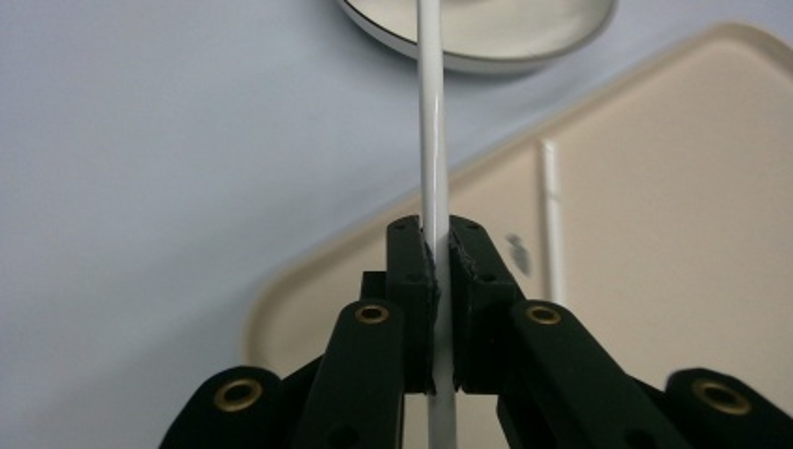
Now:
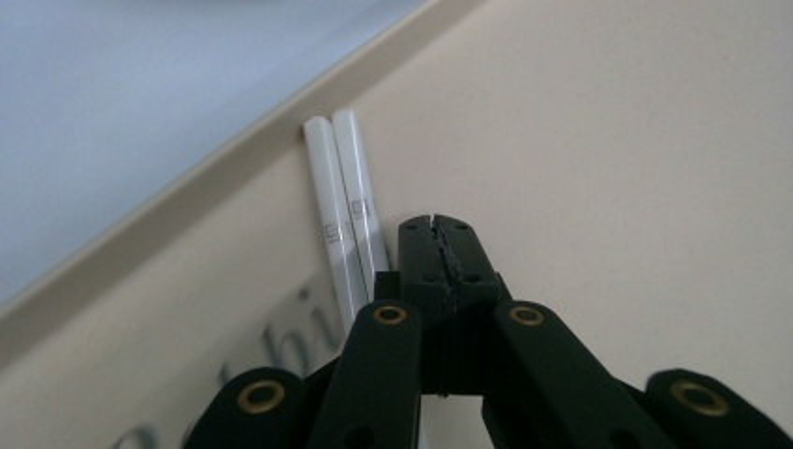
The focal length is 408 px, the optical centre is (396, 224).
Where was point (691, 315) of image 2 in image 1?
[716, 329]
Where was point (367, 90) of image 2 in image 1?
[516, 157]
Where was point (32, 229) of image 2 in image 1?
[327, 204]
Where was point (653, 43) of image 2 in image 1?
[704, 153]
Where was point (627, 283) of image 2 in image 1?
[673, 300]
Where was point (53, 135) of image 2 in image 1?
[338, 155]
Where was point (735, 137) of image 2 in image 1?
[760, 223]
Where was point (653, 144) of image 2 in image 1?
[699, 218]
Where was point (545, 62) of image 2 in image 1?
[628, 155]
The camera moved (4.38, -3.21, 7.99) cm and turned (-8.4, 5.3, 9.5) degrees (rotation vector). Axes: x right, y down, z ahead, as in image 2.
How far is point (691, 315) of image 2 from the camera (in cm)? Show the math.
In image 1: (716, 329)
Lens distortion: small
Corrected for the turn = (716, 329) rotated by (8.4, -5.3, -9.5) degrees = (661, 216)
Parallax in y = 216 - 315 = -99 px
Pixels from centre = 216 - 224 = -8 px
Depth = (focal length × move down - pixels from centre × move ahead) / parallax = (408 × (-3.21) - (-8) × 7.99) / (-99) = (-1309.68 - (-63.92)) / (-99) = -1245.76 / (-99) = 12.6 cm
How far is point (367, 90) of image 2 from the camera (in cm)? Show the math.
In image 1: (516, 157)
Lens distortion: small
Corrected for the turn = (516, 157) rotated by (8.4, -5.3, -9.5) degrees = (462, 80)
Parallax in x = 462 - 367 = 95 px
Pixels from centre = 462 - 396 = 66 px
Depth = (focal length × move right - pixels from centre × move ahead) / parallax = (408 × 4.38 - 66 × 7.99) / 95 = (1787.04 - 527.34) / 95 = 1259.7 / 95 = 13.3 cm
